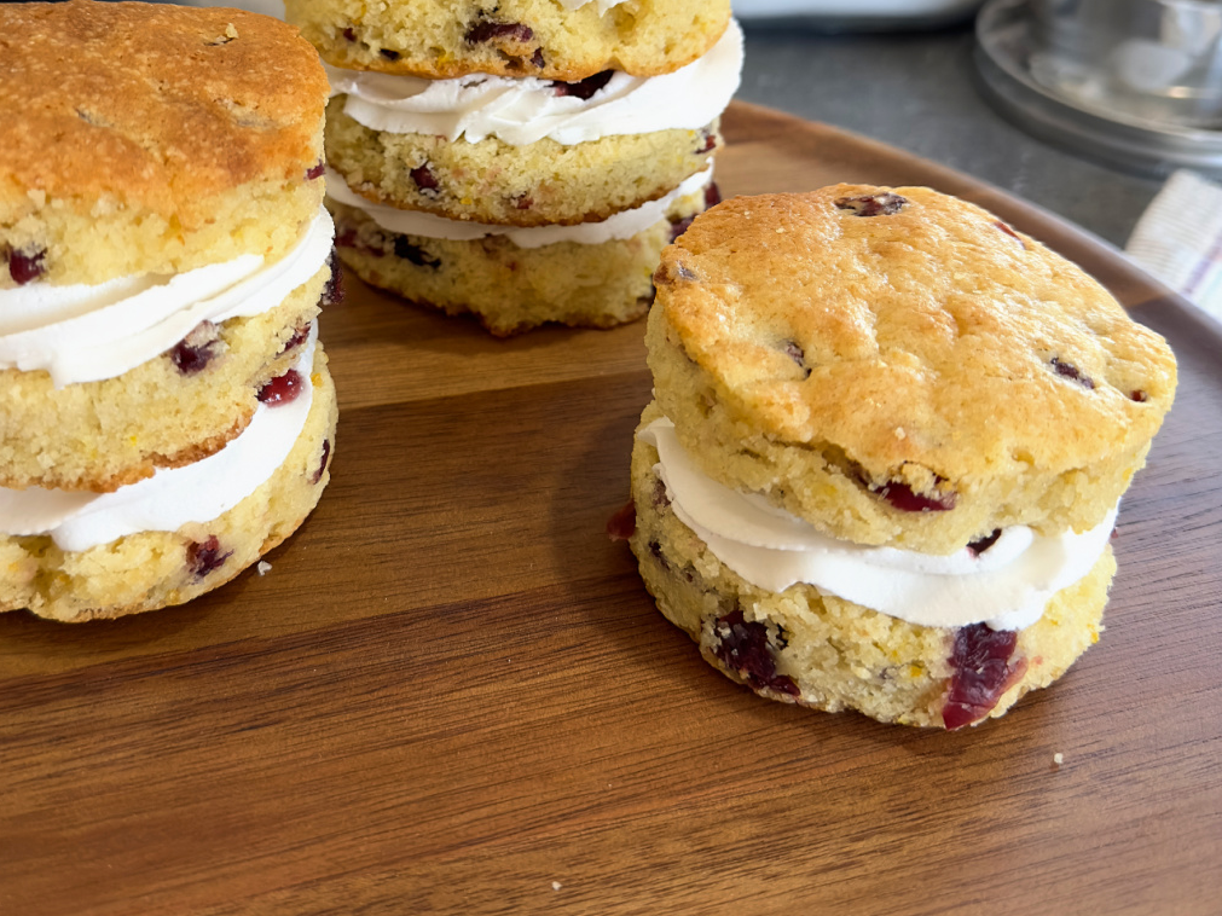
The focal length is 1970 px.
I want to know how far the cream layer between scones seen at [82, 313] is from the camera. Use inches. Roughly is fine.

about 10 in

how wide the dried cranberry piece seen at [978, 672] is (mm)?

about 9 mm

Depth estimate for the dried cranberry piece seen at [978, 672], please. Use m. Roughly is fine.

about 0.27 m

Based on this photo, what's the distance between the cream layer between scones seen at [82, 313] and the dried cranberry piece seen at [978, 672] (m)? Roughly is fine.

about 0.13 m

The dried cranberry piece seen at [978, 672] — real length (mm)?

about 15 mm

